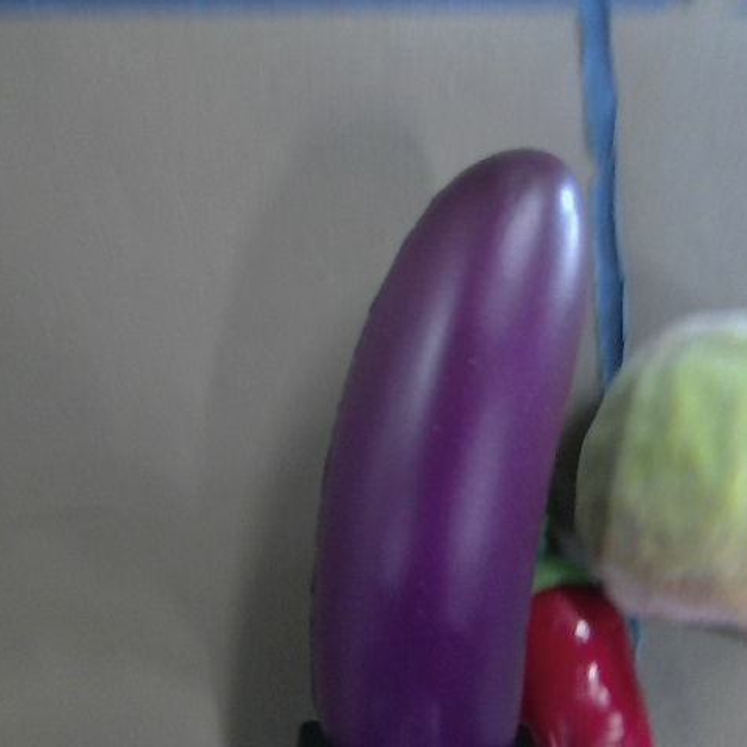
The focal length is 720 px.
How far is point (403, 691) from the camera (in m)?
0.121
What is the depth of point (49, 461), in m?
0.169
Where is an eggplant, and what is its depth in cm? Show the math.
Location: (459, 380)
Edge pixels: (334, 432), (550, 467)
Apparent size = sqrt((550 - 334)^2 + (467 - 432)^2) = 219 px
Real size: about 3.9 cm
Distance = focal length * real size / apparent size = 720 * 3.9 / 219 = 12.8 cm
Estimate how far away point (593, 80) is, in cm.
18.9
